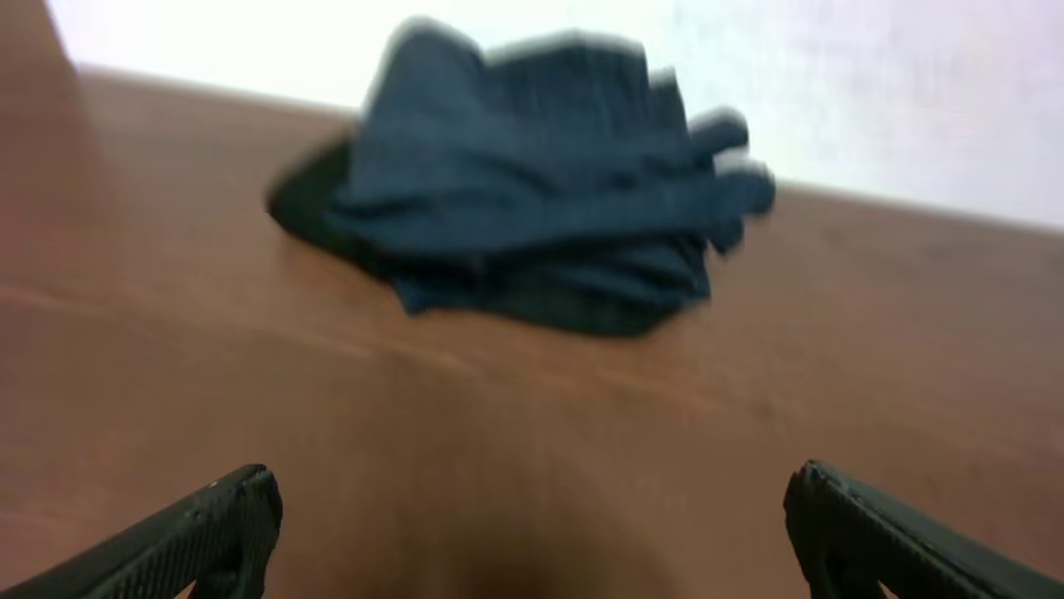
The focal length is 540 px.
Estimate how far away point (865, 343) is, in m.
0.394
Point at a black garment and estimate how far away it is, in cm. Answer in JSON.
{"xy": [526, 197], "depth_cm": 29.8}
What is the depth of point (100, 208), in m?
0.392
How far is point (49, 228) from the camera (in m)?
0.365
